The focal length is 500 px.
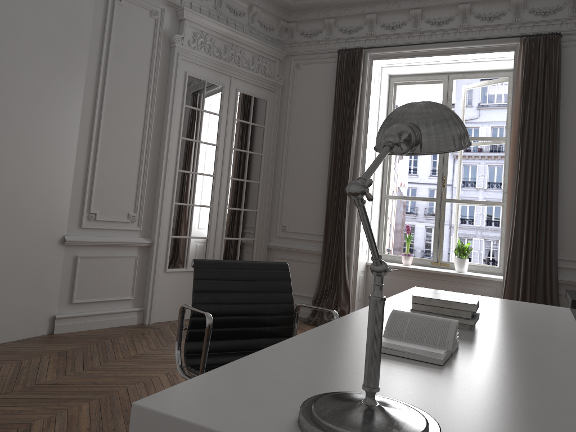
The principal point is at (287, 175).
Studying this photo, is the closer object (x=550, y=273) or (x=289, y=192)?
(x=550, y=273)

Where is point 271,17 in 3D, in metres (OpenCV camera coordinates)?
(-0.19, -1.91, 6.02)

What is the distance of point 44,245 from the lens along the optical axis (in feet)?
13.3

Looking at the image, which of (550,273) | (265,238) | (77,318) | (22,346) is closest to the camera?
(22,346)

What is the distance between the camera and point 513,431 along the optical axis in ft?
3.31

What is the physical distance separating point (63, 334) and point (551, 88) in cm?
494

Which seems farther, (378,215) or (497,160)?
(497,160)

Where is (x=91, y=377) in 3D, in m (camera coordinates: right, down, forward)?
(-1.27, 1.30, 3.20)

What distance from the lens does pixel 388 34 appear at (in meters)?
5.61

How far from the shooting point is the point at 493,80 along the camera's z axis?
6000 millimetres

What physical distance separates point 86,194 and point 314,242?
2.59 meters

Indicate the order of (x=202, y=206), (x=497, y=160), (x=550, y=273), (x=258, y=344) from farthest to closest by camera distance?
(x=497, y=160) > (x=202, y=206) > (x=550, y=273) > (x=258, y=344)

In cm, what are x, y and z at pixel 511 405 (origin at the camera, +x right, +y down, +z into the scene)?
(52, 54, 116)

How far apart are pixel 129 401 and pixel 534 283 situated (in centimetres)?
368

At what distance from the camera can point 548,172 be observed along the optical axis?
4721mm

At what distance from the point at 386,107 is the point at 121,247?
11.7ft

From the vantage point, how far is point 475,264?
19.4 feet

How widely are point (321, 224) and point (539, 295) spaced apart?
7.63 ft

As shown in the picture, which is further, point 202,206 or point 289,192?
point 289,192

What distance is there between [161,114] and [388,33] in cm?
268

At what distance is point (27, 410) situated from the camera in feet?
8.64

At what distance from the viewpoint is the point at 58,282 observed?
419 cm

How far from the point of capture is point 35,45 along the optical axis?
3909 mm
